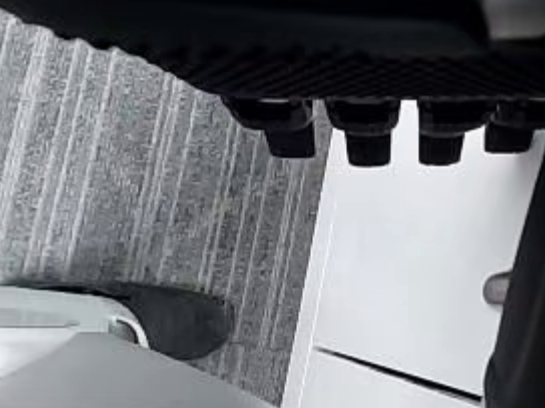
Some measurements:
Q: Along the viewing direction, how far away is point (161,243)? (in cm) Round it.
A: About 60 cm from the camera.
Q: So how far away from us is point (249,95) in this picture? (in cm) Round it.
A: Point (249,95) sits about 8 cm away.
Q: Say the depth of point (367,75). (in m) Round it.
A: Somewhere near 0.07 m.
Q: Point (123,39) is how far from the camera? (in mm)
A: Roughly 66 mm.
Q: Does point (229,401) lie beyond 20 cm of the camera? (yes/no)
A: no
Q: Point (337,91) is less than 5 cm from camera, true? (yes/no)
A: no
